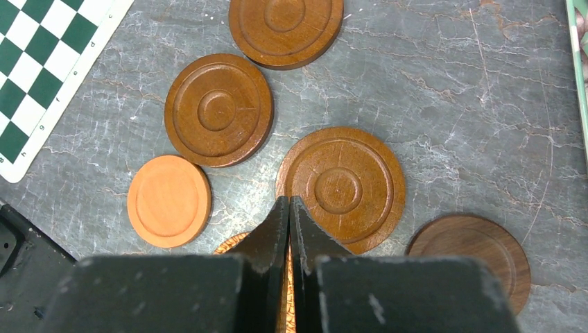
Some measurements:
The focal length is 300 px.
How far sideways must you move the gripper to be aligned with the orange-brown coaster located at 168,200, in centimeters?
Left: 12.0 cm
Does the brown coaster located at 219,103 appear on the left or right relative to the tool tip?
Left
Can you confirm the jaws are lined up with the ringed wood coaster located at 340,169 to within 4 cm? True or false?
False
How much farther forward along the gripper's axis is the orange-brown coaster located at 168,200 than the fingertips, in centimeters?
About 7.8 cm
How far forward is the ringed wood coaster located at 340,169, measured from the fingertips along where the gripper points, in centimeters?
About 8.1 cm
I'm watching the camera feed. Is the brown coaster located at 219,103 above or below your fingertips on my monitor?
Above
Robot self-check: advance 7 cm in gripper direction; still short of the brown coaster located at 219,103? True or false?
True
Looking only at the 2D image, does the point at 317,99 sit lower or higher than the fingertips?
Higher
